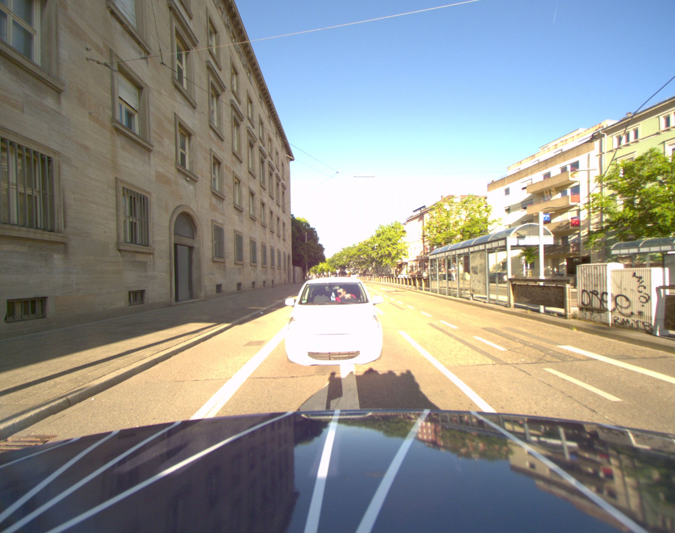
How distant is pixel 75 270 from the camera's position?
750 cm

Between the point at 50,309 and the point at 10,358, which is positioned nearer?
the point at 10,358

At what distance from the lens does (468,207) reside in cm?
4209

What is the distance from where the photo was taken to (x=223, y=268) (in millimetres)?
16894

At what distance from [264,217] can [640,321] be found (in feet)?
86.4

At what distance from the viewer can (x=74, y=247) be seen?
7.52 metres

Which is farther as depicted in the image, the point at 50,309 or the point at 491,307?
the point at 491,307

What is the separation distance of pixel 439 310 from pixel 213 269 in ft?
41.2

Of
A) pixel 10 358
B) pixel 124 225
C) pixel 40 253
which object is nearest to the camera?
pixel 10 358

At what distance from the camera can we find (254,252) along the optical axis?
22.9 meters

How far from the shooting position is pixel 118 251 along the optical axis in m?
8.86

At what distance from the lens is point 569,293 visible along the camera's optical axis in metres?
6.86

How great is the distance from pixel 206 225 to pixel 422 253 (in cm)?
5590

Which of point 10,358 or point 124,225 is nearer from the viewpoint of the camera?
point 10,358

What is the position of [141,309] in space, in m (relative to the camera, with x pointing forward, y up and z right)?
(9.83, -1.64, -7.32)

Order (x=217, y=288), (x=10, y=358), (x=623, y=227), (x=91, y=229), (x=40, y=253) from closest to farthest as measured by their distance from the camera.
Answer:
(x=10, y=358) < (x=40, y=253) < (x=91, y=229) < (x=217, y=288) < (x=623, y=227)

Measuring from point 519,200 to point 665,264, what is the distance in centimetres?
2663

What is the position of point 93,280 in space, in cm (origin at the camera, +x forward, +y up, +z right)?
(802, -45, -741)

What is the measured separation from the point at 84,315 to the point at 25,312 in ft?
4.65

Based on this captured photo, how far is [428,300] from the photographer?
47.6 ft

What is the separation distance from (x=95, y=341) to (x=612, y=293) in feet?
39.8

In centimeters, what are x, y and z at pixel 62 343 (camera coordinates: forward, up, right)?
(611, -180, -641)

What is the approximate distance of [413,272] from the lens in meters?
67.7
